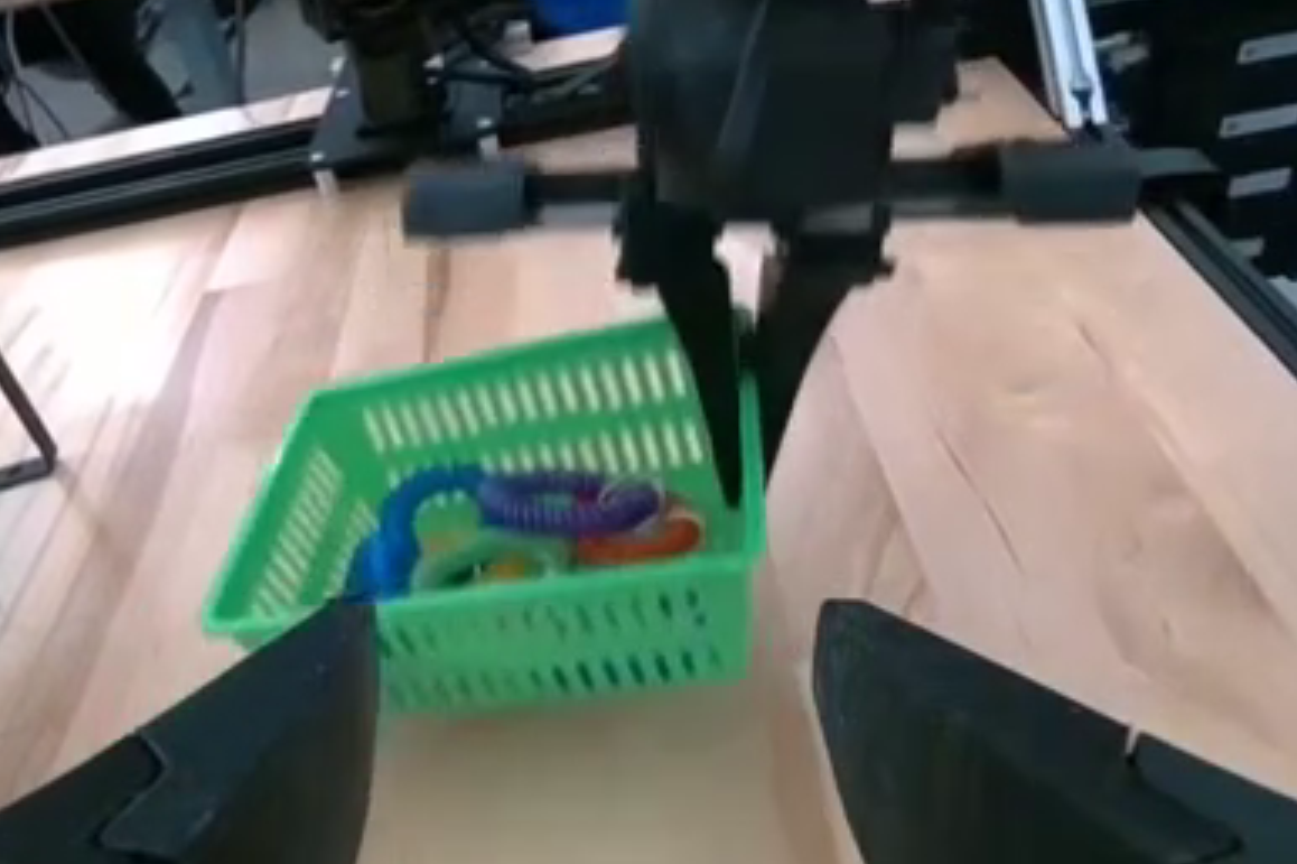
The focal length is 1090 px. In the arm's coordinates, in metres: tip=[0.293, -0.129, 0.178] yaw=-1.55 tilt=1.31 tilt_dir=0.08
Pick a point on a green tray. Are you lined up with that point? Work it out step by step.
Green tray: pixel (498, 539)
Where the gripper would land, going straight down: below the picture
Offset right in the picture ≈ -0.040 m
Offset up in the picture ≈ 0.183 m
Picture right, in the arm's axes = (cos(yaw), sin(yaw)) = (cos(-1.55), sin(-1.55)) = (0.021, -1.000)
Picture up, in the arm's axes = (-sin(yaw), cos(yaw)) = (1.000, 0.021)
Move = offset right × picture right + offset up × picture up = -0.040 × (0.021, -1.000) + 0.183 × (1.000, 0.021) = (0.182, 0.044) m
Goal = tip + move = (0.293, -0.129) + (0.182, 0.044) = (0.475, -0.085) m
Length of the move = √(0.182² + 0.044²) = 0.187 m
Lined up (within 0.02 m)? 0.187 ≥ 0.02, so no
